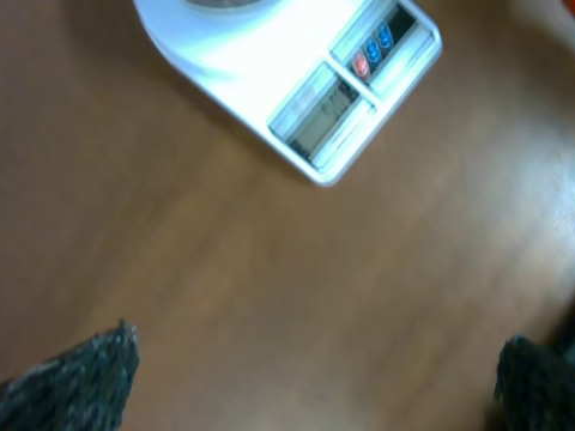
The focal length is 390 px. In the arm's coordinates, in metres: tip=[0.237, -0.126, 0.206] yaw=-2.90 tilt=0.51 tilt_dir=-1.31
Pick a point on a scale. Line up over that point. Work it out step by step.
Scale: at (312, 66)
Where the gripper would land: (325, 273)
Gap right in the picture ≈ -0.013 m
Gap up in the picture ≈ 0.158 m
Picture right, in the arm's axes = (cos(yaw), sin(yaw)) = (cos(-2.90), sin(-2.90)) = (-0.971, -0.239)
Picture up, in the arm's axes = (-sin(yaw), cos(yaw)) = (0.239, -0.971)
Move = gap right × picture right + gap up × picture up = -0.013 × (-0.971, -0.239) + 0.158 × (0.239, -0.971) = (0.050, -0.150) m
New position = tip + move = (0.237, -0.126) + (0.050, -0.150) = (0.287, -0.276) m
Length of the move = √(0.050² + (-0.150)²) = 0.158 m
Lined up before moving (within 0.02 m)? 0.158 ≥ 0.02, so no
